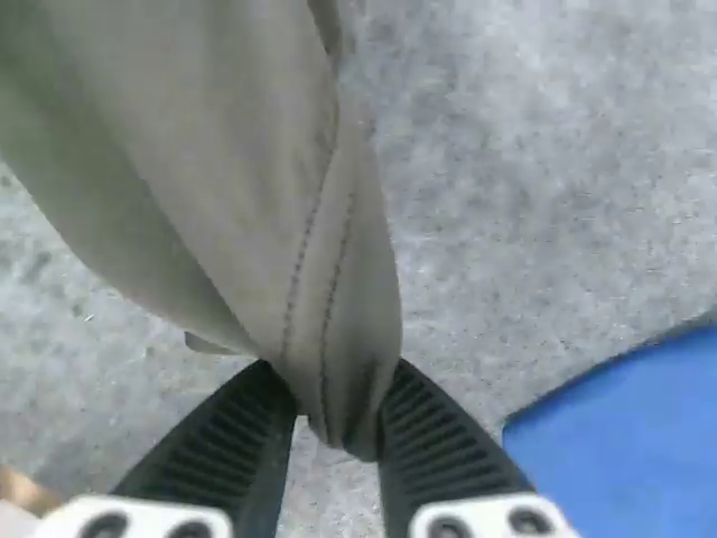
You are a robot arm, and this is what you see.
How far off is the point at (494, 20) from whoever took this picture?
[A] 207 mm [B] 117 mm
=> [A]
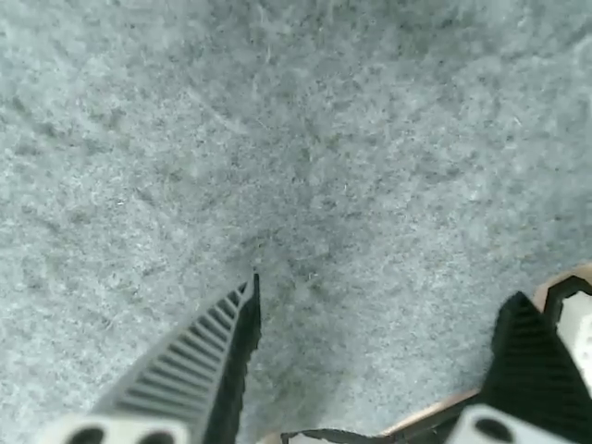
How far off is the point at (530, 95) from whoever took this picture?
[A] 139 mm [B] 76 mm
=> [A]
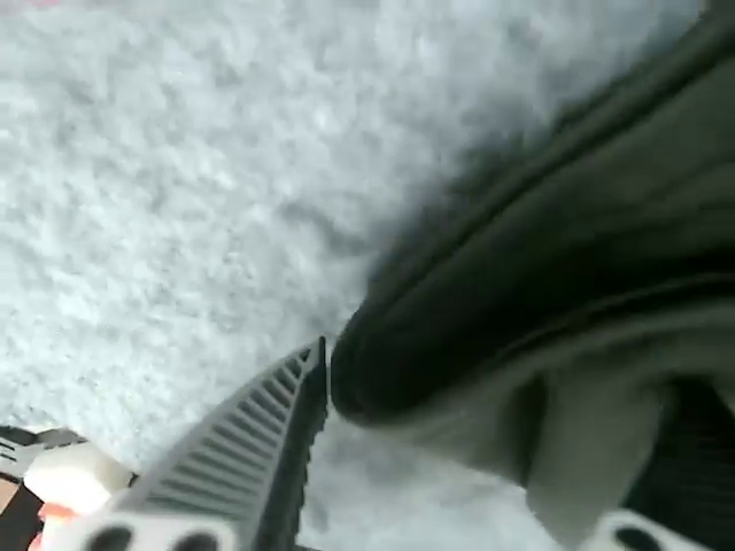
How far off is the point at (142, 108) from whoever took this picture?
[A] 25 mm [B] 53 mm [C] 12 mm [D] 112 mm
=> [D]
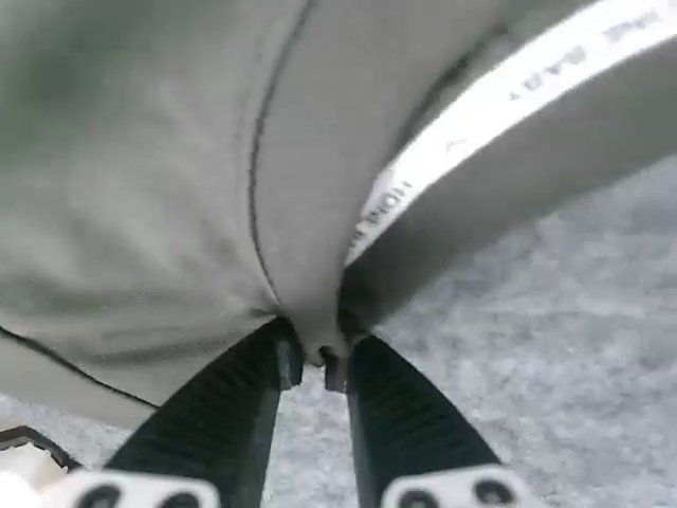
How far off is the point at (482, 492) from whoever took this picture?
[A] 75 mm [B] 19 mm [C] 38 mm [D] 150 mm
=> [A]
